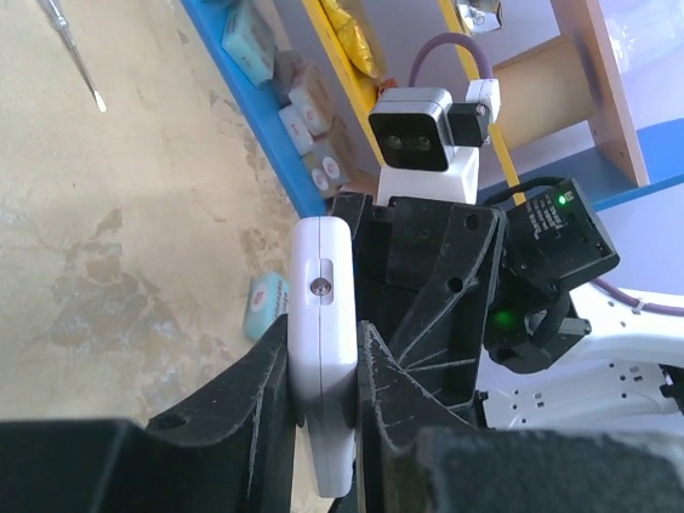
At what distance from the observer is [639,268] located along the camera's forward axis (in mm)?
772

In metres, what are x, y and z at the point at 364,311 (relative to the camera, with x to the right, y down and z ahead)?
(0.013, 0.031, 0.267)

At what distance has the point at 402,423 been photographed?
74 mm

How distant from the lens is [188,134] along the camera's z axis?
47.8 cm

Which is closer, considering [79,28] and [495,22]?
[79,28]

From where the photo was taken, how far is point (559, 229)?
11.14 inches

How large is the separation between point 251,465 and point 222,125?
0.52 meters

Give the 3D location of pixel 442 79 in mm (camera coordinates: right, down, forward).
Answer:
(180, -318, 839)

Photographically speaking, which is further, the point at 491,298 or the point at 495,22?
the point at 495,22

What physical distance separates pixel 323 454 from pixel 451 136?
17.8 cm

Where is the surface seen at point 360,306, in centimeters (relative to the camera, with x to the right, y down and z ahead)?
(1.1, 2.8, 26.7)

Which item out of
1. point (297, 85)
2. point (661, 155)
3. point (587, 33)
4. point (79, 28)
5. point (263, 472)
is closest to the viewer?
point (263, 472)

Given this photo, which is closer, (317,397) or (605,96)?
(317,397)

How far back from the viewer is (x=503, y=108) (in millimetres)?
563

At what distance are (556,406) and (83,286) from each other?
0.48 metres

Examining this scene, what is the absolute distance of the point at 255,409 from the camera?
0.08 meters

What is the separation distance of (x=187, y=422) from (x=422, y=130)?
8.00 inches

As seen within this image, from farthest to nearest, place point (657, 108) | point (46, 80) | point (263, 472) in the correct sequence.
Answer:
point (657, 108), point (46, 80), point (263, 472)

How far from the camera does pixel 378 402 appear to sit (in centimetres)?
8.5

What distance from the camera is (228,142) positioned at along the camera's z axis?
54.2cm

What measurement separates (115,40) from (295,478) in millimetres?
436

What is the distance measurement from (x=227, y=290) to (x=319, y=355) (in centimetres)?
35.6

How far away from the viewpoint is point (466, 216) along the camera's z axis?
22.8 centimetres
